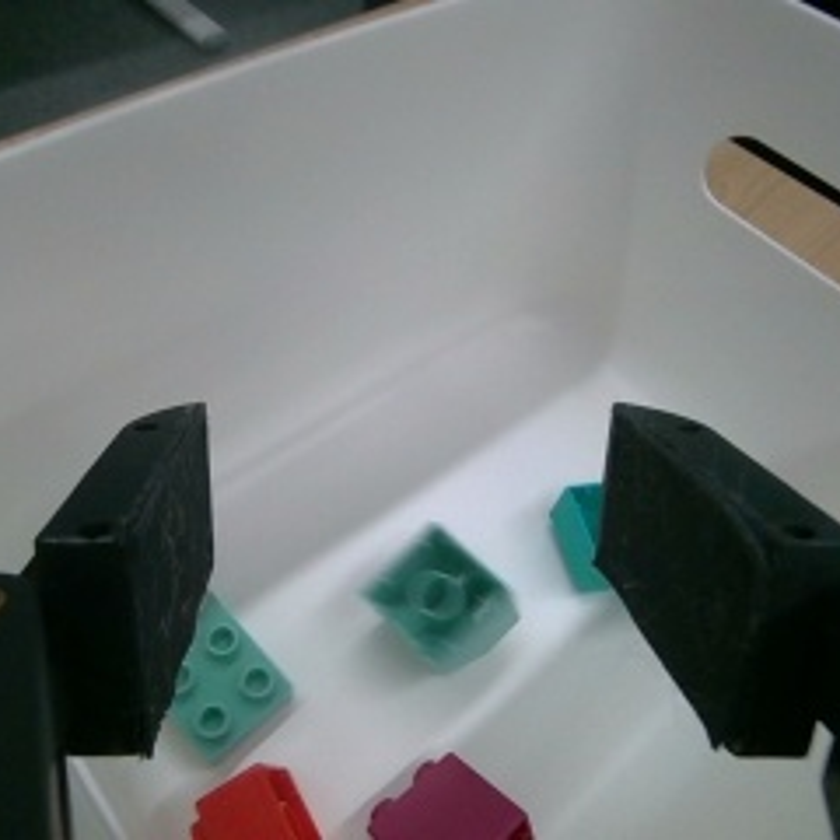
The teal block at (442, 600) has a width of 4 centimeters.
In this image, the depth of the teal block at (442, 600) is roughly 23 centimeters.
The depth of the purple brick at (449, 778) is 20 centimeters.
The white bin at (386, 243) lies at roughly 24 centimeters from the camera.
